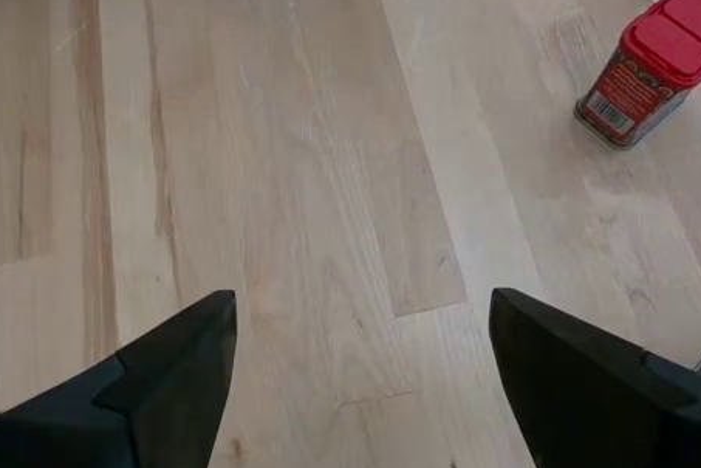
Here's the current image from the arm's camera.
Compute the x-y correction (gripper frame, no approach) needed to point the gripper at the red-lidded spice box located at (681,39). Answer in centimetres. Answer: 18.5 cm to the right, 5.4 cm up
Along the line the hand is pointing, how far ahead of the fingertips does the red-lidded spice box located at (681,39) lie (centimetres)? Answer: 18.4 cm
